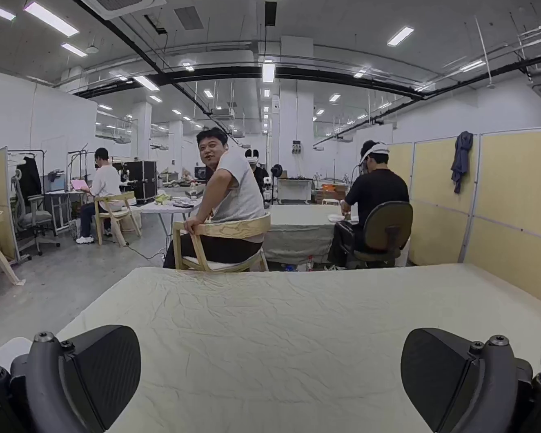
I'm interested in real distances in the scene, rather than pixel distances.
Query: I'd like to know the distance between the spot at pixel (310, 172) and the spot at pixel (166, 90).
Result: The distance is about 5.569 metres.
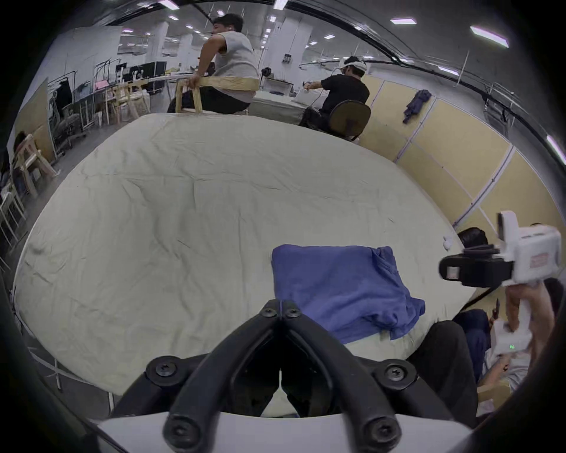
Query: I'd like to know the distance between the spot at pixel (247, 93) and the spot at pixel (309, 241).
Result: The distance is about 1.095 metres.
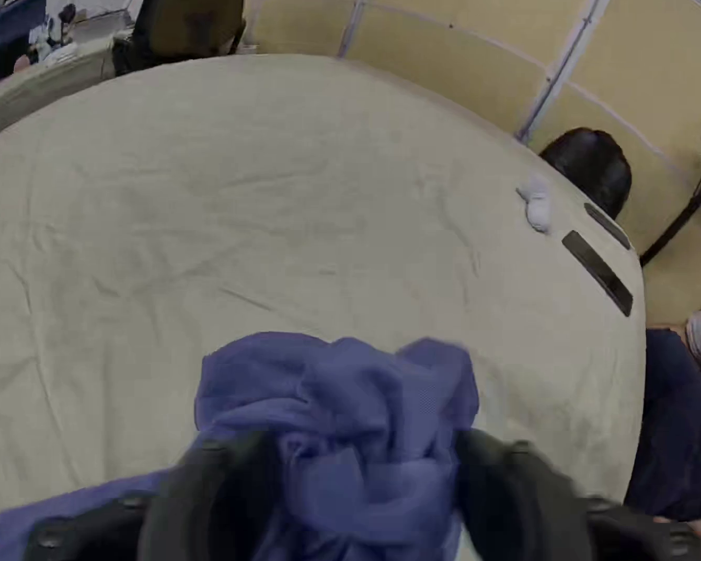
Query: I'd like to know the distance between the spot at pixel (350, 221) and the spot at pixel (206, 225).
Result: The distance is about 0.124 metres.
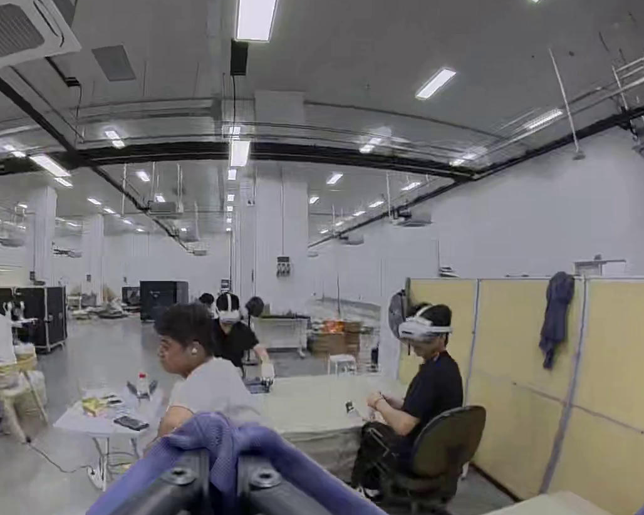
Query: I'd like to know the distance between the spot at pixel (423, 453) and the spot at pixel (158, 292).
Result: The distance is about 6.667 metres.
